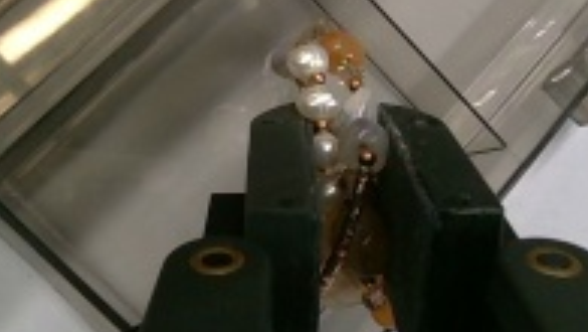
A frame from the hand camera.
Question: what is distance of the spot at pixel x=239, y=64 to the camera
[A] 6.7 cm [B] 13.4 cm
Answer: B

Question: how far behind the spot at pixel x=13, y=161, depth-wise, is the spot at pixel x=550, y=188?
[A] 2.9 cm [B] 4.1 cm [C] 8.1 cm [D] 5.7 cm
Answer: A

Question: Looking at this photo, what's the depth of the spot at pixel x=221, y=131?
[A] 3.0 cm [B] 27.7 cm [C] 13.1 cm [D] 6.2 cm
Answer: C

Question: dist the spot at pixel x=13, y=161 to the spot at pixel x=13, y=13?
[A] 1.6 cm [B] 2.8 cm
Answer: B

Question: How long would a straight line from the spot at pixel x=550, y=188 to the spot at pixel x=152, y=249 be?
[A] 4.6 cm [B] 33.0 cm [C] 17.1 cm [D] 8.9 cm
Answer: D

